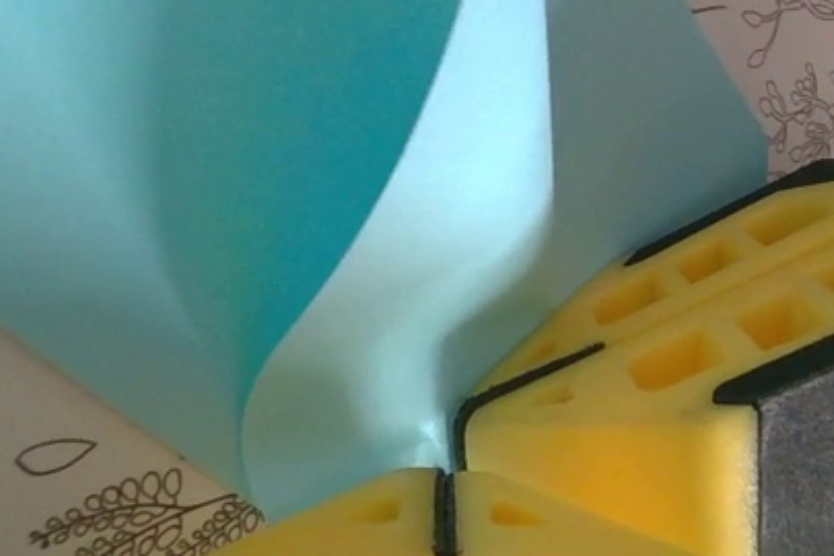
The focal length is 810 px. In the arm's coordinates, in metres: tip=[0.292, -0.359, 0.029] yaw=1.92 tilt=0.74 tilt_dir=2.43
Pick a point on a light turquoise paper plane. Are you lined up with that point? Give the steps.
Light turquoise paper plane: at (122, 99)
Spot straight below the gripper: (394, 479)
Error right in the picture ≈ -0.032 m
Error up in the picture ≈ 0.048 m
Picture right, in the arm's axes = (cos(yaw), sin(yaw)) = (cos(1.92), sin(1.92)) = (-0.342, 0.940)
Picture up, in the arm's axes = (-sin(yaw), cos(yaw)) = (-0.940, -0.342)
Move = error right × picture right + error up × picture up = -0.032 × (-0.342, 0.940) + 0.048 × (-0.940, -0.342) = (-0.034, -0.046) m
New position = tip + move = (0.292, -0.359) + (-0.034, -0.046) = (0.258, -0.405) m
Length of the move = √((-0.034)² + (-0.046)²) = 0.057 m
Lined up (within 0.02 m)? 0.057 ≥ 0.02, so no
